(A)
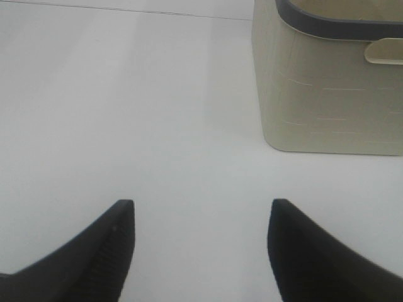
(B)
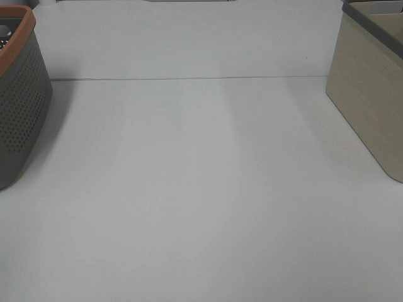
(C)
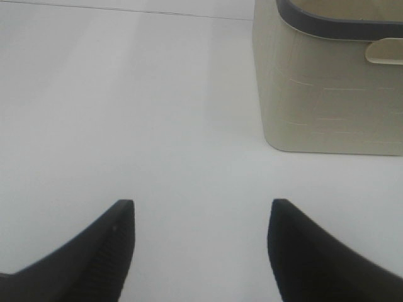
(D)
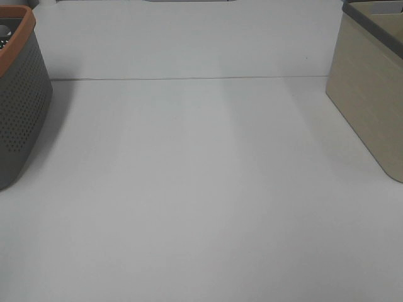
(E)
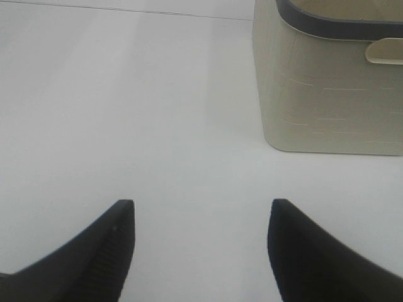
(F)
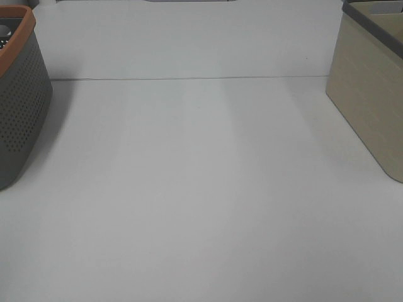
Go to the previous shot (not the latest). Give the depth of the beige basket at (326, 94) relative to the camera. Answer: Approx. 364 millimetres.
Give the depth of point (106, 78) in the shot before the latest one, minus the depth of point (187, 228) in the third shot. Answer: 168 millimetres.
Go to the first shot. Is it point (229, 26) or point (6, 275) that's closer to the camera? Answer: Point (6, 275).
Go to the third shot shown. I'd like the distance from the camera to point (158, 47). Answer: Approx. 615 millimetres.
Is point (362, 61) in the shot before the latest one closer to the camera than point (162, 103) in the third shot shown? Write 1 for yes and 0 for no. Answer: 1
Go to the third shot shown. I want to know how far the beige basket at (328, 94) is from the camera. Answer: Approx. 364 millimetres.
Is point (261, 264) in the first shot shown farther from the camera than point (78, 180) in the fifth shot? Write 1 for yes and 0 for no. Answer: 0
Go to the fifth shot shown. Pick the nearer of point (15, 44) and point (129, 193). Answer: Point (129, 193).
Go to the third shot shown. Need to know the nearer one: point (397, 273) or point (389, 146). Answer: Point (397, 273).
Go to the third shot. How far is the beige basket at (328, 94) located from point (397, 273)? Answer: Approx. 215 millimetres.
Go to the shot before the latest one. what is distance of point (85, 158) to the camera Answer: Approx. 449 millimetres.
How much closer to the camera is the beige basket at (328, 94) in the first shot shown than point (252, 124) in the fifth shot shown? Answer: 128 millimetres.
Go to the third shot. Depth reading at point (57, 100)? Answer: Approx. 518 millimetres.
